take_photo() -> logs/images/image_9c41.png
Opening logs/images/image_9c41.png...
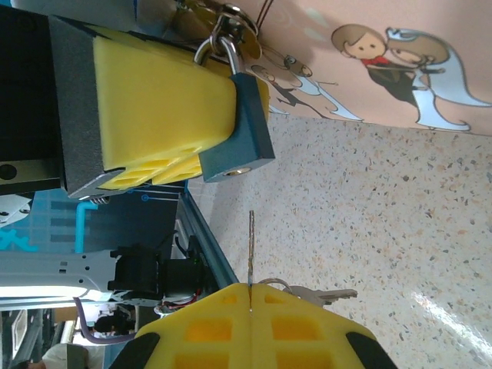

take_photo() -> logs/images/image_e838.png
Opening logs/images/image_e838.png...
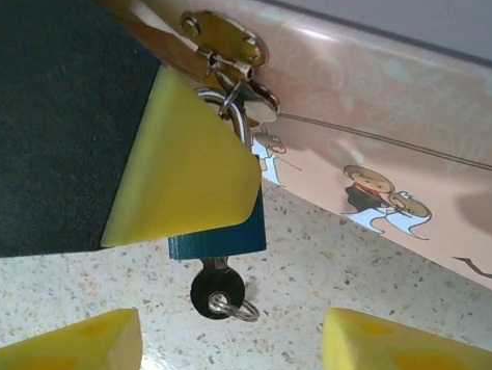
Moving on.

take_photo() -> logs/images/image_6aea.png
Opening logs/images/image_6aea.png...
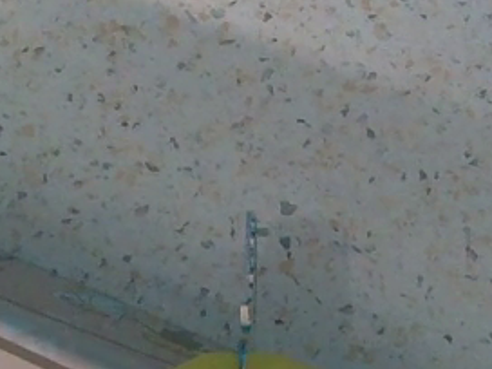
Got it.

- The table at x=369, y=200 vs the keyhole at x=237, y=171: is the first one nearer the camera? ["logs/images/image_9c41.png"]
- no
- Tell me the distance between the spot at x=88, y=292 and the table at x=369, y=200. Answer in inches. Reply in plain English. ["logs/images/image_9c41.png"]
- The distance of the spot at x=88, y=292 from the table at x=369, y=200 is about 15.7 inches.
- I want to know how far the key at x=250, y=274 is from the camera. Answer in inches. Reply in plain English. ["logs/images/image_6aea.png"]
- Seen from the camera, the key at x=250, y=274 lies at a depth of 7.3 inches.
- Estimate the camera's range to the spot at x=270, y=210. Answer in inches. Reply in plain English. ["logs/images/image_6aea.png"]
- The spot at x=270, y=210 has a depth from the camera of 7.4 inches.
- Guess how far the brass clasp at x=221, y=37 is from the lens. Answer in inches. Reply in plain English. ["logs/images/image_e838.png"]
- From the lens, the brass clasp at x=221, y=37 is about 3.5 inches away.
